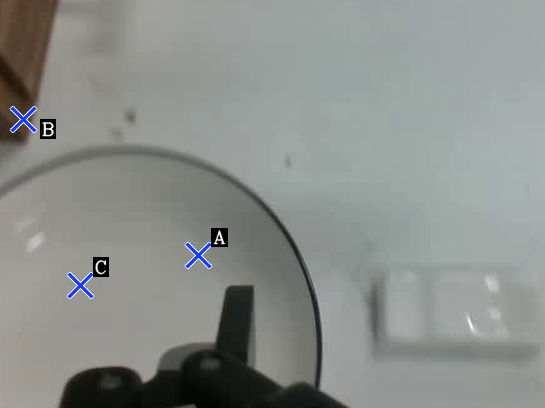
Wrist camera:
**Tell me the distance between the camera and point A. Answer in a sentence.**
Along the camera's viewing axis, point A is 37.7 cm out.

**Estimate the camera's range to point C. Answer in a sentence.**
The z-distance from the camera to point C is 37.8 cm.

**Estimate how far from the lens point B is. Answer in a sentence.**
The distance between the camera and point B comes out to 39.9 cm.

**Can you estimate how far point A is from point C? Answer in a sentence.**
The distance from point C to point A is 6.0 cm.

